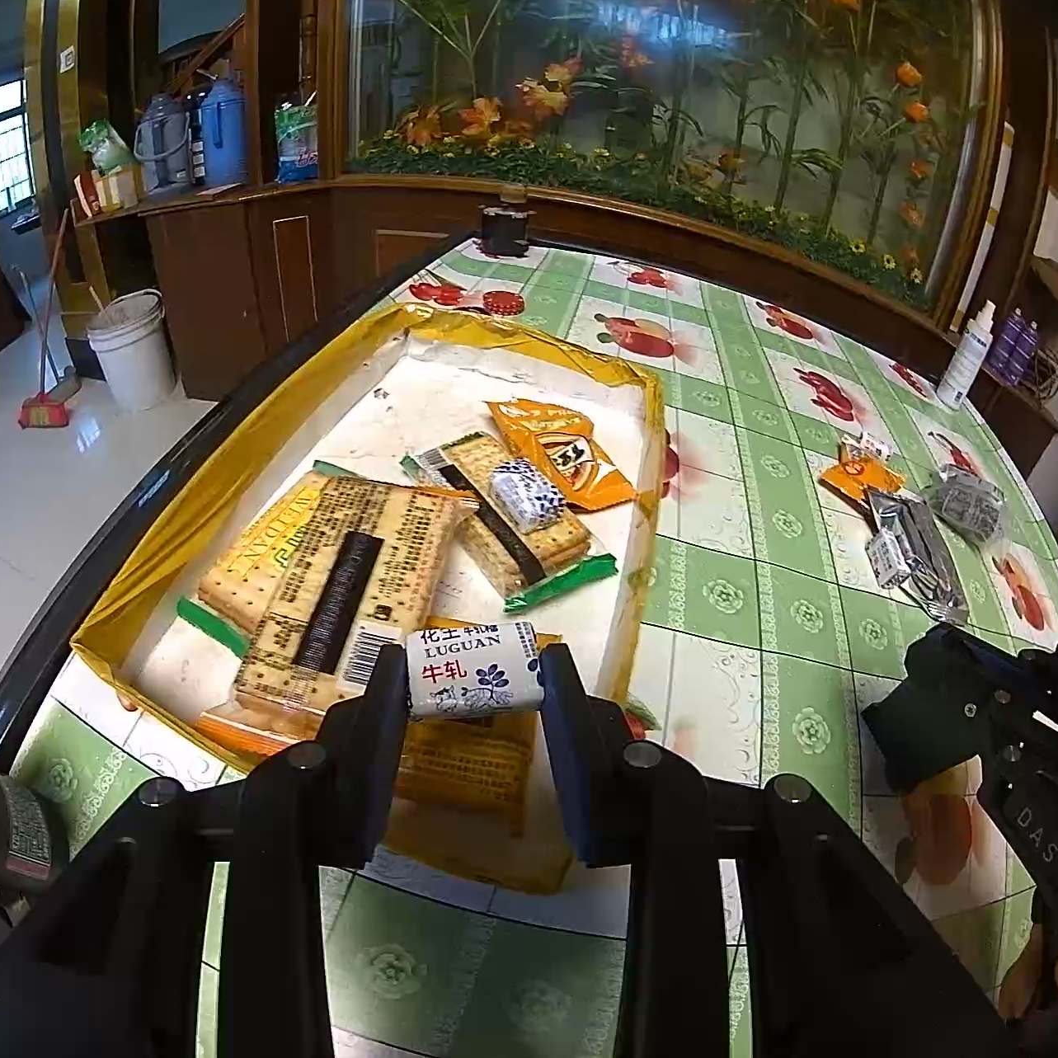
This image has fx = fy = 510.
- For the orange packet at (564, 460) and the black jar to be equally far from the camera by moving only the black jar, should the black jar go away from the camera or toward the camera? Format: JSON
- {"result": "toward the camera"}
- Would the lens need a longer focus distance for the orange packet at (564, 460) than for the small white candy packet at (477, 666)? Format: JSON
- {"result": "yes"}
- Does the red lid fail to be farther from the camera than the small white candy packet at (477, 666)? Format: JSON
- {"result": "no"}
